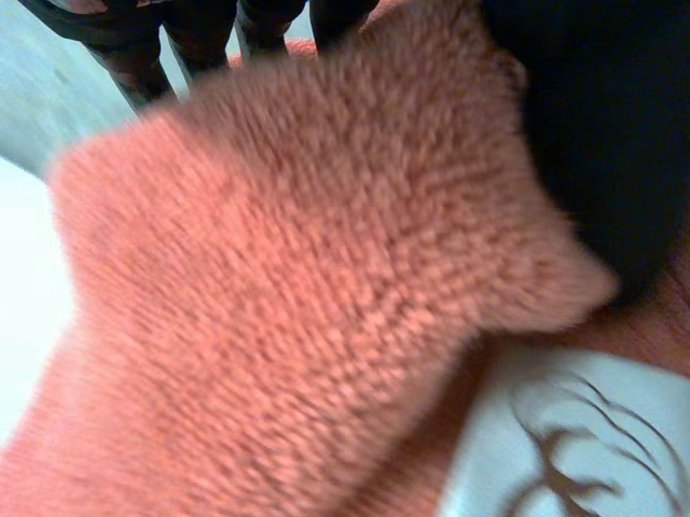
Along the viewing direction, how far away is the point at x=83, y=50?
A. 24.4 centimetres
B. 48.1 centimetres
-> B
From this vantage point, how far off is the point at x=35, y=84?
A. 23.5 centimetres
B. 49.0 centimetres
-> B
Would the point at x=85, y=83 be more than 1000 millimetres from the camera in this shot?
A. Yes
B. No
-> B
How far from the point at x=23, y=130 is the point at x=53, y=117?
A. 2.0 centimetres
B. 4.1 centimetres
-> B
